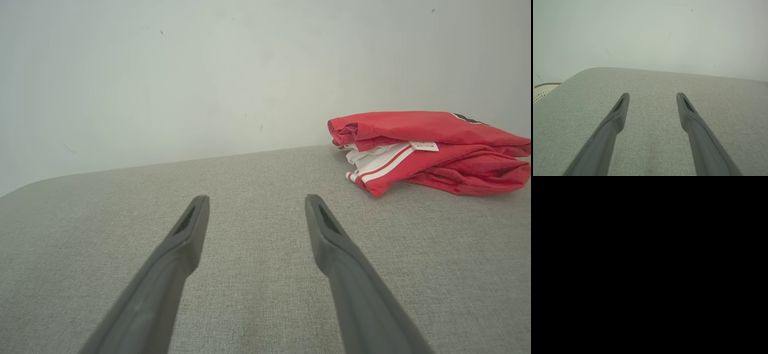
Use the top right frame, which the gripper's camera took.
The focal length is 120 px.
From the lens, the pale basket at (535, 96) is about 62.6 cm away.
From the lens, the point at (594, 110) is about 25.0 cm away.
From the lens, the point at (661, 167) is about 17.1 cm away.
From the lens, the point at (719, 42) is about 55.9 cm away.
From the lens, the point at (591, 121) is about 22.8 cm away.
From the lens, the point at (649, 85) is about 34.5 cm away.
